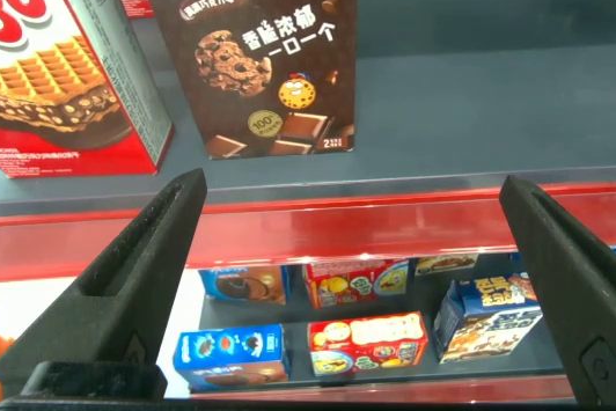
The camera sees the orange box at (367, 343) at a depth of 44.9 cm.
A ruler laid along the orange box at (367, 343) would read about 13.9 cm.
